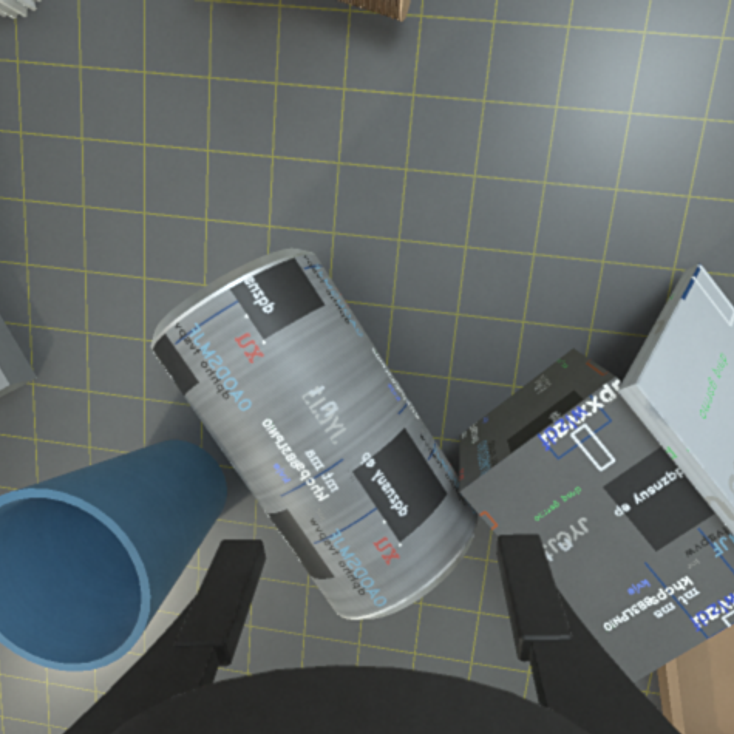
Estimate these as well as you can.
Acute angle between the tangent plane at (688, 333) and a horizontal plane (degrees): 49
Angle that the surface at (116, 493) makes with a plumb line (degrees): 8
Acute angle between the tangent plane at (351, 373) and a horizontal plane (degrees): 55
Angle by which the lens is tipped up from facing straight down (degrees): 15
